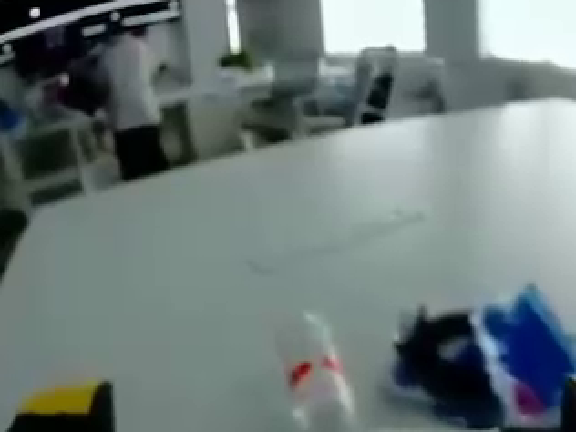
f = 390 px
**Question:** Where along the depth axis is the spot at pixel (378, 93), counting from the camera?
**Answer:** Approximately 2.40 m.

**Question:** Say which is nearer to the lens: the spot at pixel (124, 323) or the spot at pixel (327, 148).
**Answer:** The spot at pixel (124, 323).

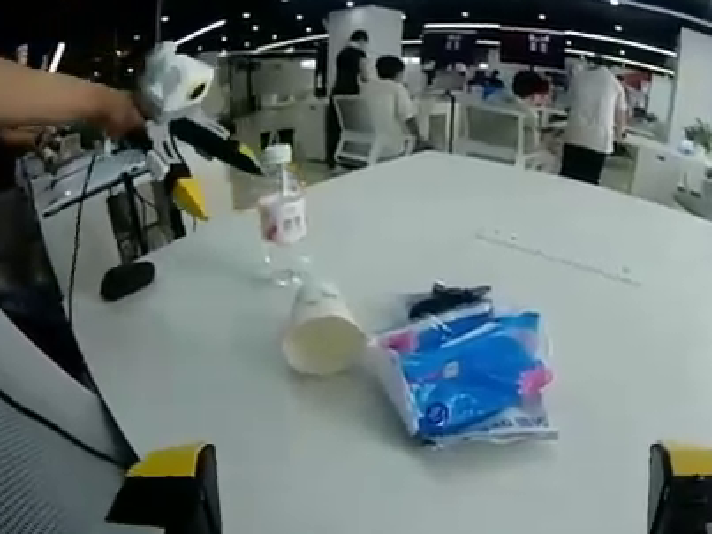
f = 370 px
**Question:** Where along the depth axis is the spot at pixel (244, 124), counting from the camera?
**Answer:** Approximately 5.43 m.

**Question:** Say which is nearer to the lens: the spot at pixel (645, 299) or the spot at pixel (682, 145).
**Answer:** The spot at pixel (645, 299).

